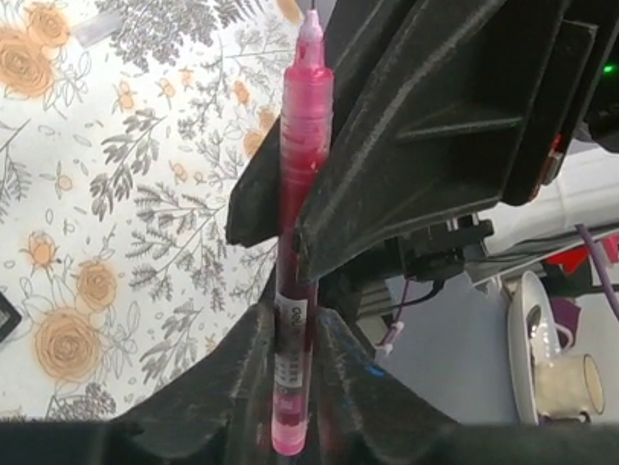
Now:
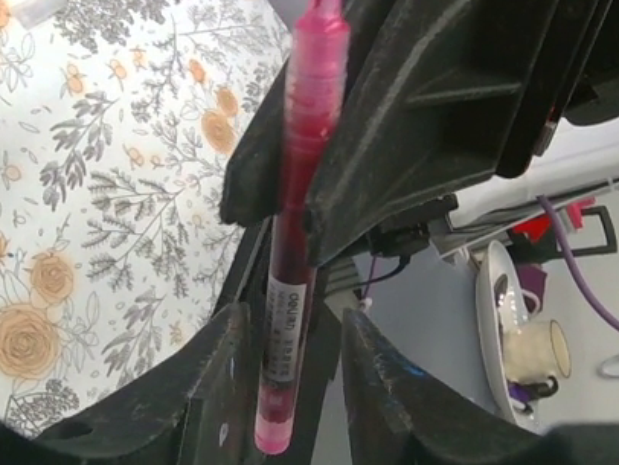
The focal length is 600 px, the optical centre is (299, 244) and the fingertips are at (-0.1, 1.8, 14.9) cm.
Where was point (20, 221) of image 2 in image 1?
[69, 229]
